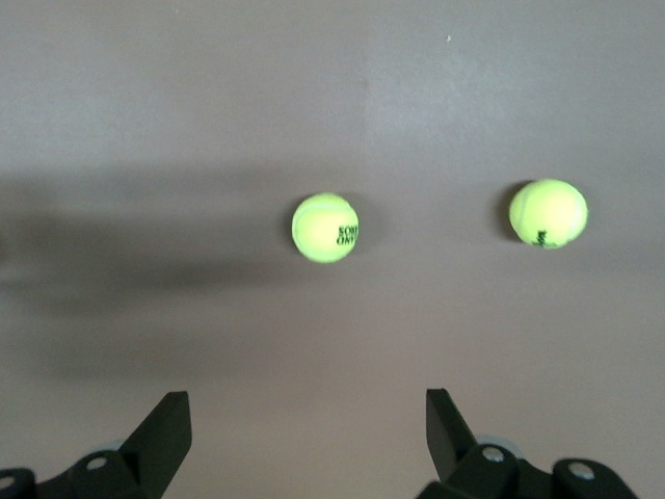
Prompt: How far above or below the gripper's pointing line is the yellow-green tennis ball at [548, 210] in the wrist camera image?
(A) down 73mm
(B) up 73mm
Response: B

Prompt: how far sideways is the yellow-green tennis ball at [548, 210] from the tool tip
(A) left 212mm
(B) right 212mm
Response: B

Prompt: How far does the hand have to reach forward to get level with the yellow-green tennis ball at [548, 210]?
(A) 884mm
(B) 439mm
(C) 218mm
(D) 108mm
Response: C

